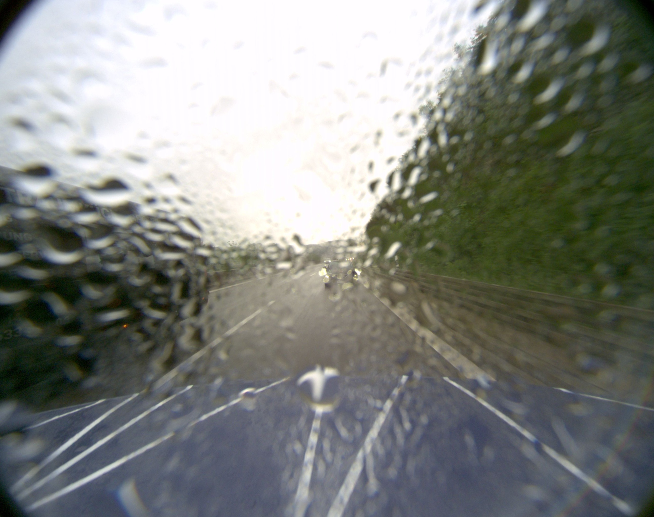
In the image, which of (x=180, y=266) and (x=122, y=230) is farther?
(x=180, y=266)

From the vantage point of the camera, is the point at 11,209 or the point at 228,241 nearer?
the point at 11,209

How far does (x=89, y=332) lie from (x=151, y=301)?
993mm

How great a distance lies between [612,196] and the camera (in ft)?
16.3

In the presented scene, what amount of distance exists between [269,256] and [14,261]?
150 ft

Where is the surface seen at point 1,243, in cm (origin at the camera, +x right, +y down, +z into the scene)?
(-318, -17, 223)

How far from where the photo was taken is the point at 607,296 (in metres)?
4.09

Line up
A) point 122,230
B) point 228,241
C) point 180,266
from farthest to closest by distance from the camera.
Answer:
point 228,241 → point 180,266 → point 122,230

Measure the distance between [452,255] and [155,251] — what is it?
31.2 ft

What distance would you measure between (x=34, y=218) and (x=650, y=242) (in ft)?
26.9

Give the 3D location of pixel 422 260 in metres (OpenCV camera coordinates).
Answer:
(4.17, -0.02, 10.17)

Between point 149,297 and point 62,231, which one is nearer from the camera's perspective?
point 62,231

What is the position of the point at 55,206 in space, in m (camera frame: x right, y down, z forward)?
(-3.20, -0.64, 2.69)

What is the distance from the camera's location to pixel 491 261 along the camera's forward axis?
308 inches

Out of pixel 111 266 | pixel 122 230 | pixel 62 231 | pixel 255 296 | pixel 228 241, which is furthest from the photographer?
pixel 228 241

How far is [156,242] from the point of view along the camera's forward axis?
423 cm

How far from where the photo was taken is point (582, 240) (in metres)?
4.31

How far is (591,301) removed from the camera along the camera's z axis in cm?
435

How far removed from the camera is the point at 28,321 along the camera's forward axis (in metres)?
2.36

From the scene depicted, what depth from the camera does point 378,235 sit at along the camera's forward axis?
155 ft

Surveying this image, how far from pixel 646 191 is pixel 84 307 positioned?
8.39 metres

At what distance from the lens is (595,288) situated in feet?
14.1

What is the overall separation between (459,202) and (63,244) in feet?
48.8
